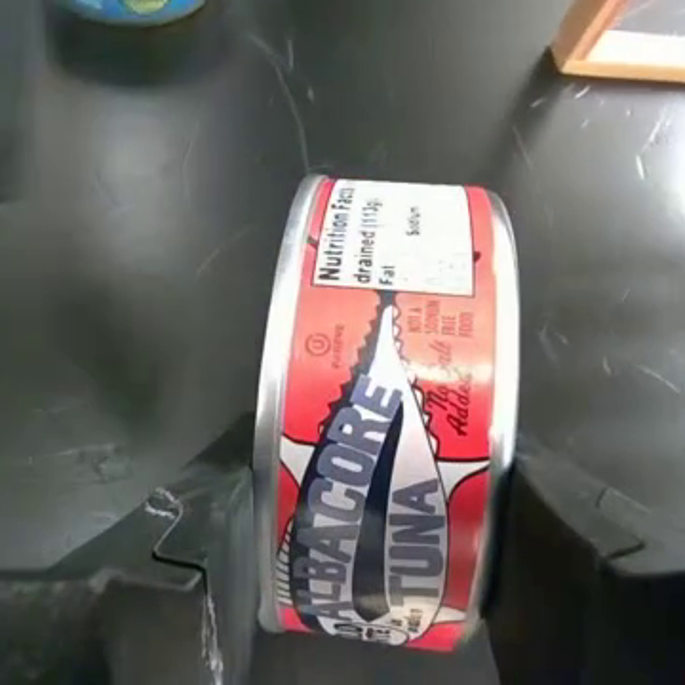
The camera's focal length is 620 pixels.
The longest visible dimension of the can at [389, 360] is 7 cm.
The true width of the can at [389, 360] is 4 cm.
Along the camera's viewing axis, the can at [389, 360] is 9 cm out.
